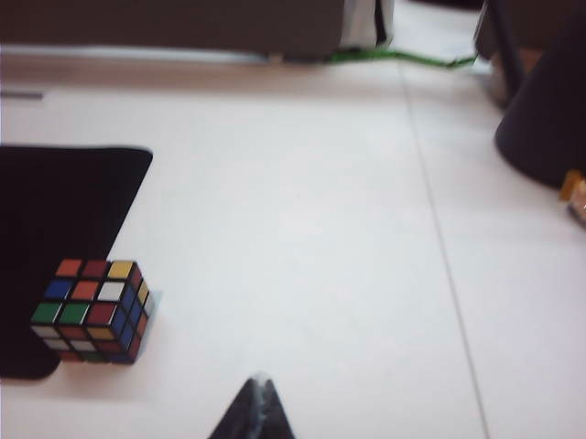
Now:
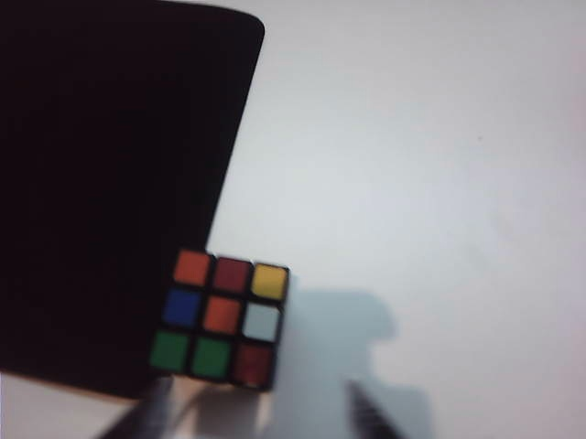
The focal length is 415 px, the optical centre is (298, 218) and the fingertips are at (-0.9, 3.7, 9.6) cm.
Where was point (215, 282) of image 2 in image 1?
[84, 273]
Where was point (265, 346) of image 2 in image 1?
[111, 303]
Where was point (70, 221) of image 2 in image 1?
out of view
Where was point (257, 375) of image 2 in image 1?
[104, 319]
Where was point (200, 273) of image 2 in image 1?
[74, 269]
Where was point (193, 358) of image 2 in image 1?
[61, 314]
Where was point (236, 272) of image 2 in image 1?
[99, 267]
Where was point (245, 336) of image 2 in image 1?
[99, 299]
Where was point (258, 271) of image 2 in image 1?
[113, 265]
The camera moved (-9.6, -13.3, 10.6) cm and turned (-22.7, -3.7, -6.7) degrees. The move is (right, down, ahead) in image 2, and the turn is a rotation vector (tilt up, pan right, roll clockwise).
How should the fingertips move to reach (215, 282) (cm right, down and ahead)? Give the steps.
Same point in image 1: (84, 273)
Lens distortion: small
Without the rotation = (84, 273) rotated by (22.7, 3.7, 6.7) degrees = (114, 82)
Shift in y = 82 - 282 = -200 px
Pixels from centre = 82 - 218 = -136 px
Depth = (focal length * move down - pixels from centre * move ahead) / shift = (415 * (-13.3) - (-136) * 10.6) / (-200) = (-5519.5 - (-1441.6)) / (-200) = -4077.9 / (-200) = 20.4 cm
Right of the camera = (x - centre x) * depth / focal length = (215 - 298) * 20.4 / 415 = -4.1 cm
Down from the camera = (y - centre y) * depth / focal length = (282 - 218) * 20.4 / 415 = 3.1 cm
Offset = (right, down, depth) - fingertips = (-4.1, 3.1, 20.4) - (-0.9, 3.7, 9.6) = (-3.2, -0.6, 10.8) cm
Between the fingers? no
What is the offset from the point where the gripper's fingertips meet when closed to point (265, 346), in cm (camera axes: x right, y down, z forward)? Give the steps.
Same point in image 1: (111, 303)
Lens distortion: small
Without the rotation = (111, 303) rotated by (22.7, 3.7, 6.7) degrees = (142, 116)
Shift in y = 116 - 346 = -230 px
Pixels from centre = 116 - 218 = -102 px
Depth = (focal length * move down - pixels from centre * move ahead) / shift = (415 * (-13.3) - (-102) * 10.6) / (-230) = (-5519.5 - (-1081.2)) / (-230) = -4438.3 / (-230) = 19.3 cm
Right of the camera = (x - centre x) * depth / focal length = (265 - 298) * 19.3 / 415 = -1.5 cm
Down from the camera = (y - centre y) * depth / focal length = (346 - 218) * 19.3 / 415 = 6.0 cm
Offset = (right, down, depth) - fingertips = (-1.5, 6.0, 19.3) - (-0.9, 3.7, 9.6) = (-0.6, 2.3, 9.7) cm
Between the fingers? no
